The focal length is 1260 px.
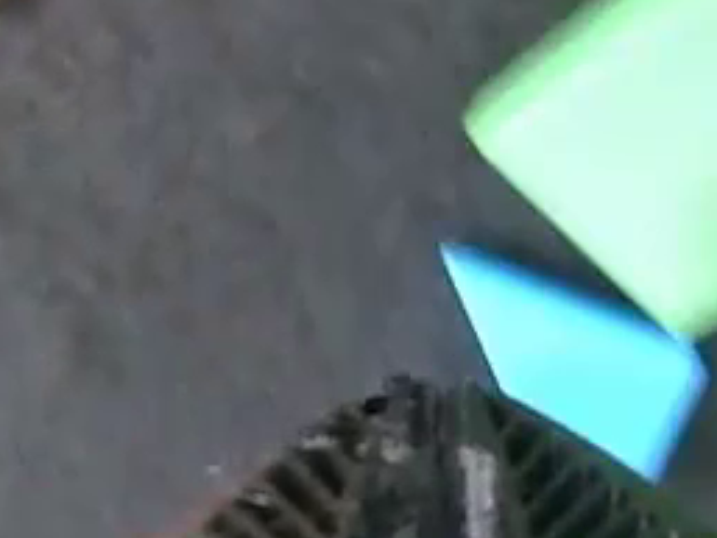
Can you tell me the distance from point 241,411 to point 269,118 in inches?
2.11

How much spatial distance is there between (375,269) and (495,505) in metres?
0.058

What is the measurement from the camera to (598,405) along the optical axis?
17.0cm

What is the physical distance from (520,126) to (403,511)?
0.160 feet

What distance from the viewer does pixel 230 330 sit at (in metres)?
0.184

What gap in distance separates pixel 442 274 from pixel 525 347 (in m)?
0.015

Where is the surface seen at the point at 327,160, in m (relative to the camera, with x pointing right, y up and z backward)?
(-0.004, 0.014, -0.160)

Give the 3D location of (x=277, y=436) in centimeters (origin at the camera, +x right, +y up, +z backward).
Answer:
(-1.2, -2.5, -19.6)

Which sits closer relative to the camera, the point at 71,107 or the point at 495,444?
the point at 495,444

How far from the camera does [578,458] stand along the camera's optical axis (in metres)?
0.114

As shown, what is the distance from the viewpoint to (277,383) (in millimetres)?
188

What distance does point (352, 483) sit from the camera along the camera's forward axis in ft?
0.376

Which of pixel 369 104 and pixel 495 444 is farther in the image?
pixel 369 104

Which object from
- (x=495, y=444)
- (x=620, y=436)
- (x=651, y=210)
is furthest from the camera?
(x=620, y=436)

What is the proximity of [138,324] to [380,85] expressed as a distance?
5.8 centimetres

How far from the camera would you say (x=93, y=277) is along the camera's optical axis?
0.606 feet

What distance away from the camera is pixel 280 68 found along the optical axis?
15.4 centimetres

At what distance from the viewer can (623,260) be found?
0.154 metres

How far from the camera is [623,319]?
16.2cm

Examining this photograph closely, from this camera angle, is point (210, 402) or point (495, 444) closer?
point (495, 444)

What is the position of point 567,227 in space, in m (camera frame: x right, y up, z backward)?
(0.025, 0.005, -0.153)

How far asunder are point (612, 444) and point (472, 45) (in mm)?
62

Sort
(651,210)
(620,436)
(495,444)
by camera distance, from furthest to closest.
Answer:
(620,436) → (651,210) → (495,444)
